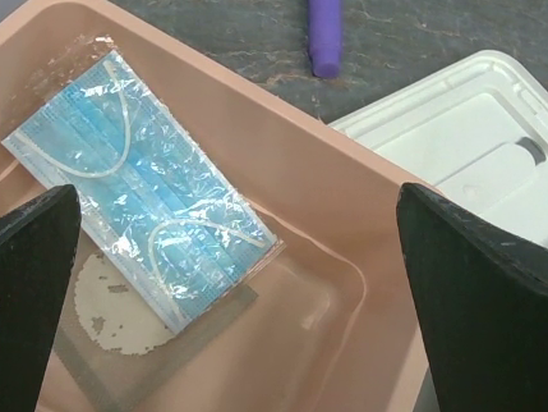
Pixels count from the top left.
[request] Would shifting the pale blue face mask at <182, 236> to the right, in the camera's view, reduce its clearance from the white lid at <471, 128>?
[1] no
[2] yes
[reply] 2
[request] If the wrist camera were rolled a half turn about its viewing axis before the shot, which side of the white lid at <471, 128> would the pale blue face mask at <182, 236> appear on, right or left?
[1] right
[2] left
[reply] 1
